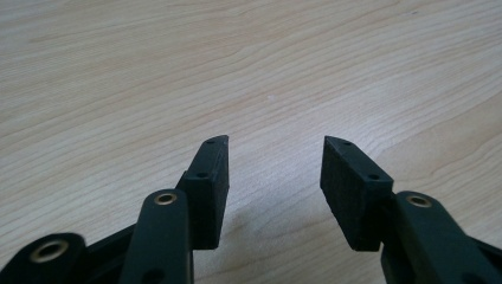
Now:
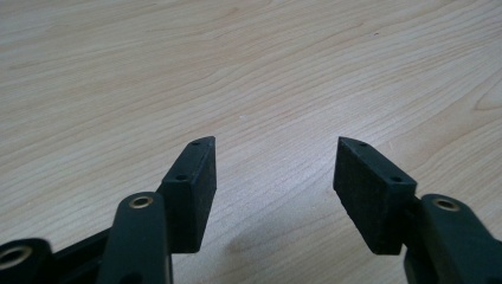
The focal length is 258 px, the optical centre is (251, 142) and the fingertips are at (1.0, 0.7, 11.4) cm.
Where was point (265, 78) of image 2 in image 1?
[294, 57]
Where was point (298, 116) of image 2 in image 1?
[331, 98]
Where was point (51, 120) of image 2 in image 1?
[71, 94]
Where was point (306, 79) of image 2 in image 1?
[338, 60]
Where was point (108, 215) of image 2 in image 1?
[131, 195]
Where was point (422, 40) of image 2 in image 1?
[468, 20]
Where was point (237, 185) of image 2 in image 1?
[265, 169]
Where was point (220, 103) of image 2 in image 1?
[247, 82]
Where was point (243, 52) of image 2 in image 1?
[270, 30]
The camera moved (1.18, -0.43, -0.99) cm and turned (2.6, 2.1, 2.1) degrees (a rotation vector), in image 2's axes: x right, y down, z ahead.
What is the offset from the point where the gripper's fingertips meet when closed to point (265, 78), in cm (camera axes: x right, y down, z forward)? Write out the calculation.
Same point in image 1: (294, 57)
Lens distortion: small
With the camera's turn undone = (294, 57) rotated by (-2.6, -2.1, -2.1) degrees = (281, 69)
Disparity in x = 281 - 265 = 16 px
Pixels from centre = 281 - 251 = 30 px
Depth = (focal length * move right - pixels from centre * move ahead) / disparity = (258 * 1.18 - 30 * (-0.99)) / 16 = (304.44 - (-29.7)) / 16 = 334.14 / 16 = 20.9 cm
Right of the camera = (x - centre x) * depth / focal length = (265 - 251) * 20.9 / 258 = 1.1 cm
Down from the camera = (y - centre y) * depth / focal length = (78 - 142) * 20.9 / 258 = -5.2 cm
Offset = (right, down, depth) - fingertips = (1.1, -5.2, 20.9) - (1.0, 0.7, 11.4) = (0.1, -5.9, 9.5) cm
If I closed now, would that point be between the fingertips? no
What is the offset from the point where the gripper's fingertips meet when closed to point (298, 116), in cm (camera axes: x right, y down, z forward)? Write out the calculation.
Same point in image 1: (331, 98)
Lens distortion: small
With the camera's turn undone = (331, 98) rotated by (-2.6, -2.1, -2.1) degrees = (319, 108)
Disparity in x = 319 - 298 = 21 px
Pixels from centre = 319 - 251 = 68 px
Depth = (focal length * move right - pixels from centre * move ahead) / disparity = (258 * 1.18 - 68 * (-0.99)) / 21 = (304.44 - (-67.32)) / 21 = 371.76 / 21 = 17.7 cm
Right of the camera = (x - centre x) * depth / focal length = (298 - 251) * 17.7 / 258 = 3.2 cm
Down from the camera = (y - centre y) * depth / focal length = (116 - 142) * 17.7 / 258 = -1.8 cm
Offset = (right, down, depth) - fingertips = (3.2, -1.8, 17.7) - (1.0, 0.7, 11.4) = (2.2, -2.5, 6.3) cm
If I closed now, would that point be between the fingertips? no
